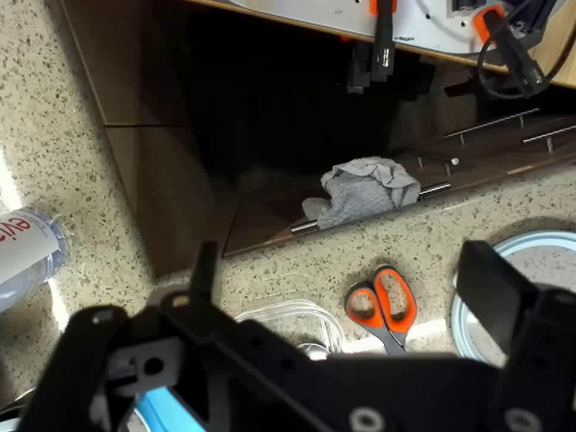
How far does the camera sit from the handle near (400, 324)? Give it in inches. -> about 18.3 inches
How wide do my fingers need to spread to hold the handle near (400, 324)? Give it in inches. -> about 1.4 inches
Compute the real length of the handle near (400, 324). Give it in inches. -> about 2.9 inches
